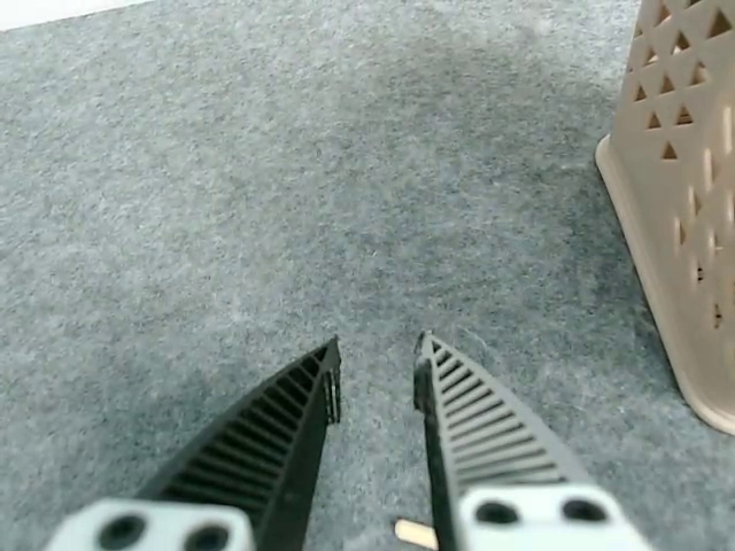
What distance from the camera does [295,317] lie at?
217 mm

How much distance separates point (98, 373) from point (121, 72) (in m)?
0.216

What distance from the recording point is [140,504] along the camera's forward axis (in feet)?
0.248

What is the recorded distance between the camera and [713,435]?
165mm

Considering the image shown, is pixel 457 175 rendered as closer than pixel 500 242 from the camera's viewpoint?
No

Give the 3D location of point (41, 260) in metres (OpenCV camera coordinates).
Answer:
(-0.163, -0.008, 0.263)

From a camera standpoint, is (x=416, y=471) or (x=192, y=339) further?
(x=192, y=339)

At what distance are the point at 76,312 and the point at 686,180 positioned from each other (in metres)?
0.250

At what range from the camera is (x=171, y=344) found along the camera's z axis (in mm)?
221

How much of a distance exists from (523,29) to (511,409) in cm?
26.8

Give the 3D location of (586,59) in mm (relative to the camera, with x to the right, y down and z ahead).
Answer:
(115, -113, 273)

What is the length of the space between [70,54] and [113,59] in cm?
3.8

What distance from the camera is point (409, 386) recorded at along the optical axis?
0.192 m

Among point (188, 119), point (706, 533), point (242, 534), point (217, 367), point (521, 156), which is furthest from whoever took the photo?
point (188, 119)

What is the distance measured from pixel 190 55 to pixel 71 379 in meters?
0.221

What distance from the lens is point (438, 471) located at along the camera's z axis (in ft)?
0.280

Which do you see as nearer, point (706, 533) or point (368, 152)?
point (706, 533)

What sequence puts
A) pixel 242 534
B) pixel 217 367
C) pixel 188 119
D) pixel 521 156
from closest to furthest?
pixel 242 534, pixel 217 367, pixel 521 156, pixel 188 119

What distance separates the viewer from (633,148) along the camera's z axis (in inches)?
7.84

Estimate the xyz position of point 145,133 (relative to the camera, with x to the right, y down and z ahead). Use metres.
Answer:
(-0.128, -0.082, 0.303)

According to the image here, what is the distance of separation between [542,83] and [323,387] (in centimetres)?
22.0

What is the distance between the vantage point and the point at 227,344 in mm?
216

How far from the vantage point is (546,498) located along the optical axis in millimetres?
72
